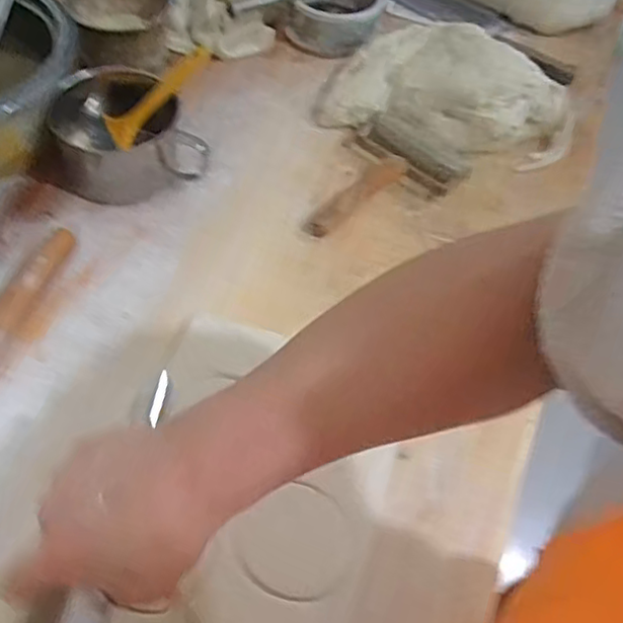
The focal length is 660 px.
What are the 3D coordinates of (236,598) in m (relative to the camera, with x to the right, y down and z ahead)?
(-0.057, 0.212, 0.479)

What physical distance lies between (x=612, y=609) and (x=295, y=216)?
0.560m

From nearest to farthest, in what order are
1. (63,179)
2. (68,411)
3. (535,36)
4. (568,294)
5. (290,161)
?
(568,294) → (68,411) → (63,179) → (290,161) → (535,36)

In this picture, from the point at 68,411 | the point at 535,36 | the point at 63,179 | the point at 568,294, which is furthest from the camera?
the point at 535,36

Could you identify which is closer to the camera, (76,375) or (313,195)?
(76,375)

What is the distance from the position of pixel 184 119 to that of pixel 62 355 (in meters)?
0.313

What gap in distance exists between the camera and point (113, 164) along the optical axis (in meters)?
0.653

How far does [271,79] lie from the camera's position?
33.20 inches

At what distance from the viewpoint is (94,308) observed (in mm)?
613

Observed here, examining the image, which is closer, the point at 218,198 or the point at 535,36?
the point at 218,198

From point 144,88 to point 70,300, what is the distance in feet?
0.830

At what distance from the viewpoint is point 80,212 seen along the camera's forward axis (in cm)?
67.5

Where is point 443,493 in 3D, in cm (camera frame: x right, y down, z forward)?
(10.9, 15.5, 57.5)

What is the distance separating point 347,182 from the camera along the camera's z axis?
76.6 centimetres

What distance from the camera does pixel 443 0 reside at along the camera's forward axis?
0.959m

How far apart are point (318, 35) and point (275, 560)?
0.653 m

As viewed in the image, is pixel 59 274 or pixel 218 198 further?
pixel 218 198

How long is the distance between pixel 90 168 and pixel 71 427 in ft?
0.880

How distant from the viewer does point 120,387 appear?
1.903 feet

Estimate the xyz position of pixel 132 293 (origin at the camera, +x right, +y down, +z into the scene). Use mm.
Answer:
(-179, -18, 633)

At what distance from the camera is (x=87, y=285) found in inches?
24.49

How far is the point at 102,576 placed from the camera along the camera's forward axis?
1.031 ft

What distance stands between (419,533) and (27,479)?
0.325m
